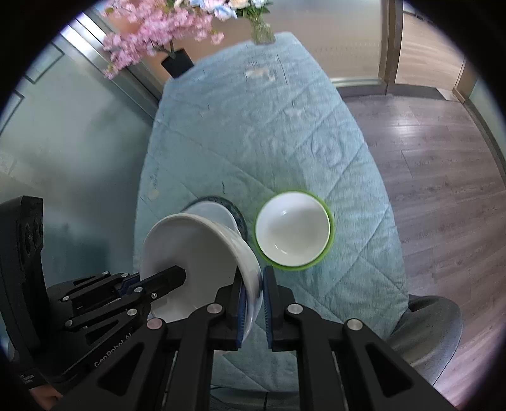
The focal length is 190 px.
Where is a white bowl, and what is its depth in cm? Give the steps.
Position in the image: (292, 227)
Endpoints: (276, 262), (309, 195)
Span in the image = sqrt((309 - 276)^2 + (262 - 195)^2) = 75 px
True span: about 11.3 cm
Depth = focal length * true span / span in the image = 190 * 11.3 / 75 = 28.6 cm
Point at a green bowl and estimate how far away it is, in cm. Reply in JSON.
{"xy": [318, 259], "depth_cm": 26.1}
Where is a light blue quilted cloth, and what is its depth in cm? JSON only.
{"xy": [255, 123], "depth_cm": 42.7}
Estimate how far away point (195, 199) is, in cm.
39.8
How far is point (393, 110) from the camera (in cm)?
81.9
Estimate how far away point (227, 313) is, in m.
0.075
